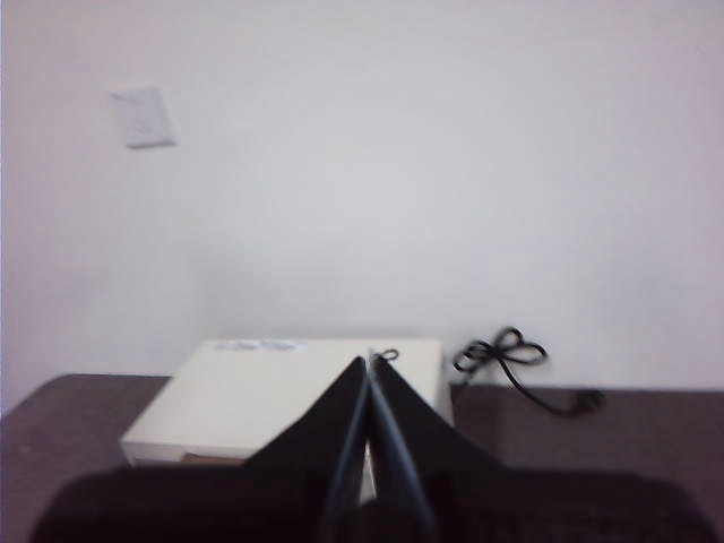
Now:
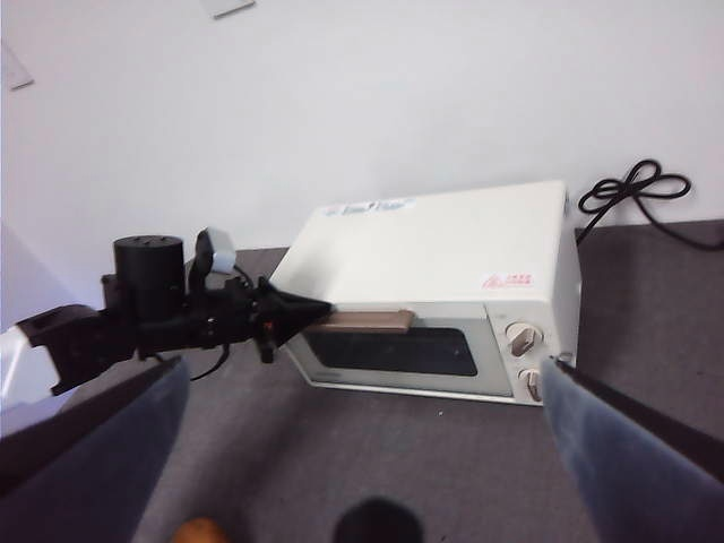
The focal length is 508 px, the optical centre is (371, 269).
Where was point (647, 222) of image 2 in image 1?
[511, 384]
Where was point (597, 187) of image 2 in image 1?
[470, 347]
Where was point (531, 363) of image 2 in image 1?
hidden
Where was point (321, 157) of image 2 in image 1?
[217, 290]
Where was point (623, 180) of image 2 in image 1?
[491, 344]
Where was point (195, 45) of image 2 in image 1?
[106, 170]
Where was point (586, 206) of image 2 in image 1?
[460, 364]
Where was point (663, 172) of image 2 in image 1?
[524, 340]
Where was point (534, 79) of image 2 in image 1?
[420, 249]
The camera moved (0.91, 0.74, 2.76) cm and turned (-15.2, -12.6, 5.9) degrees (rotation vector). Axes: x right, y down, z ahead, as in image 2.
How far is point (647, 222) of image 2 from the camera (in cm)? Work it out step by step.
In image 1: (511, 384)
Lens distortion: small
With the camera's turn undone = (511, 384) rotated by (15.2, 12.6, -5.9) degrees = (642, 229)
Parallax in y = 229 - 222 = 7 px, too small to triangulate
Depth by eye ≈ 81.0 cm
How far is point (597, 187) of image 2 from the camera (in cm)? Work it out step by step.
In image 1: (470, 347)
Lens distortion: small
With the camera's turn undone = (470, 347) rotated by (15.2, 12.6, -5.9) degrees = (594, 194)
Parallax in y = 194 - 187 = 7 px, too small to triangulate
Depth by eye ≈ 77.4 cm
